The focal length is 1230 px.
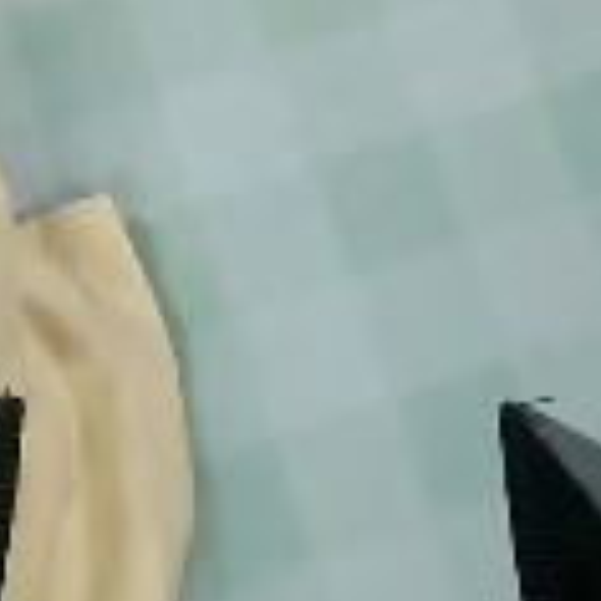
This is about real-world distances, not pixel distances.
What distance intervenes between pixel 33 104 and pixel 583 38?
6.95 inches

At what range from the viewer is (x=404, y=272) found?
1.255 feet

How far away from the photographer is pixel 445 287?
1.255 feet

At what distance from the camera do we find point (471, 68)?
1.278ft

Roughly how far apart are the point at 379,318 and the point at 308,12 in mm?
100

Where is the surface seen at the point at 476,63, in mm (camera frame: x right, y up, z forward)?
(56, 76, 390)

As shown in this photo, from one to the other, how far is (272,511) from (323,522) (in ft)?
0.052

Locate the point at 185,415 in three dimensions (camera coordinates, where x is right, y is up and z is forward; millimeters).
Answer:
(-35, -35, 376)

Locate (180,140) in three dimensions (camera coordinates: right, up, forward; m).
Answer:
(-0.038, 0.050, 0.383)

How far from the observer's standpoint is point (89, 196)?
380 mm

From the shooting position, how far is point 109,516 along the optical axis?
37.0cm

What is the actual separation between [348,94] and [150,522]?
0.146m

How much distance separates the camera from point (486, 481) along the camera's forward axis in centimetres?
37.8

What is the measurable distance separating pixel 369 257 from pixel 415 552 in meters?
0.091

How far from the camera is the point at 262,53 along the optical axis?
0.387m

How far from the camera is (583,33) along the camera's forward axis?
0.392 metres

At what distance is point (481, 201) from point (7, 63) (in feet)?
0.510

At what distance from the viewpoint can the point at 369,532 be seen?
1.229 feet
